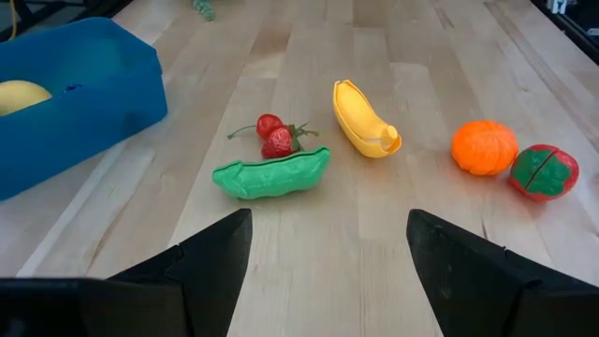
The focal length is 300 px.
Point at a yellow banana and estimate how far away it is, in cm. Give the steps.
Pixel: (364, 131)
Edge pixels: (345, 135), (372, 110)
Span in pixels = sqrt((372 - 345)^2 + (135 - 110)^2) = 37 px
True span ≈ 3.2 cm
Distance from the camera = focal length * true span / span in pixels = 300 * 3.2 / 37 = 25.9 cm
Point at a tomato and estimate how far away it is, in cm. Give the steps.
Pixel: (542, 172)
Edge pixels: (531, 198), (558, 148)
Span in pixels = sqrt((558 - 531)^2 + (198 - 148)^2) = 57 px
True span ≈ 4.2 cm
Distance from the camera = focal length * true span / span in pixels = 300 * 4.2 / 57 = 22.1 cm
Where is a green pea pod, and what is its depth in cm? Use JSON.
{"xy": [271, 175], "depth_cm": 22.9}
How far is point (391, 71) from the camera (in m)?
0.381
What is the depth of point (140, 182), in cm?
24.9
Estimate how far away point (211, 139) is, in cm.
29.0
